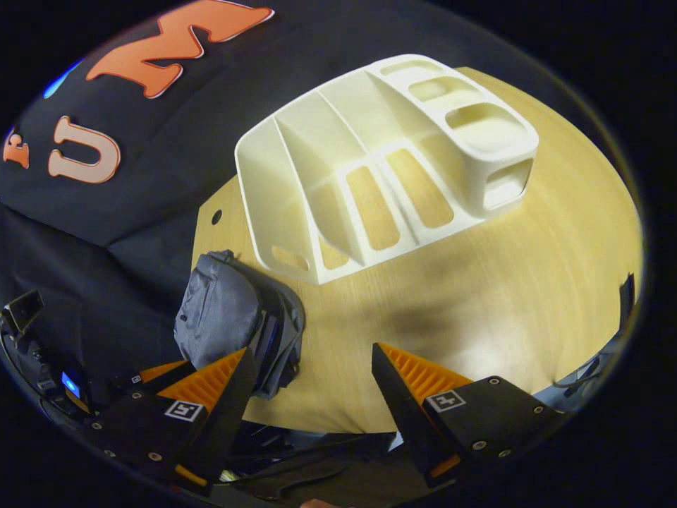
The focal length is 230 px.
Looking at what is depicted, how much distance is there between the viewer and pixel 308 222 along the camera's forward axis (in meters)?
0.393

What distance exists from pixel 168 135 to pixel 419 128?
57.0 cm

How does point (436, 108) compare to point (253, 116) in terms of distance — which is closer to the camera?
point (436, 108)

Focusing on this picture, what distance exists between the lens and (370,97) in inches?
9.90

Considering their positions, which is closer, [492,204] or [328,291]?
[492,204]

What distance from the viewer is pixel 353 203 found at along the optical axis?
0.353 meters

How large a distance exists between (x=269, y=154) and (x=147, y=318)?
944 mm

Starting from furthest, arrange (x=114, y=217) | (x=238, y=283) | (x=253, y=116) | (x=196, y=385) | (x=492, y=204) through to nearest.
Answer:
(x=114, y=217) → (x=253, y=116) → (x=238, y=283) → (x=492, y=204) → (x=196, y=385)

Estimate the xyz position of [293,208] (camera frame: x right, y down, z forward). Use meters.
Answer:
(-0.076, -0.088, 0.375)

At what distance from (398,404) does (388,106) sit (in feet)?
1.248

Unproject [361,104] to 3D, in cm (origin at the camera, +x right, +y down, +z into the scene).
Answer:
(4.4, -24.4, 26.2)

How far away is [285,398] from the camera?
0.989 feet

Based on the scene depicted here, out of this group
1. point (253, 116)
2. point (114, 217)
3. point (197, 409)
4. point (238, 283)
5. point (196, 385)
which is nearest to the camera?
point (197, 409)

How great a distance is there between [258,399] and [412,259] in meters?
0.393

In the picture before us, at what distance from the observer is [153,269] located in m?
0.770

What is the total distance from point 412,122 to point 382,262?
0.222 m

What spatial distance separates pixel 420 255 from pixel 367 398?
0.728 feet

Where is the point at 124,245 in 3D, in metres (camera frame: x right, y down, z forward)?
(-0.909, -0.053, 0.651)

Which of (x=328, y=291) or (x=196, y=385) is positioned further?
(x=328, y=291)

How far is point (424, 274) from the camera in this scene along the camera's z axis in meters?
0.260

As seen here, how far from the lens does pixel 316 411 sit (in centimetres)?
26.8

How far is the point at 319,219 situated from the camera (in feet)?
0.802

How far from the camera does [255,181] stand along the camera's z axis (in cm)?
30.8
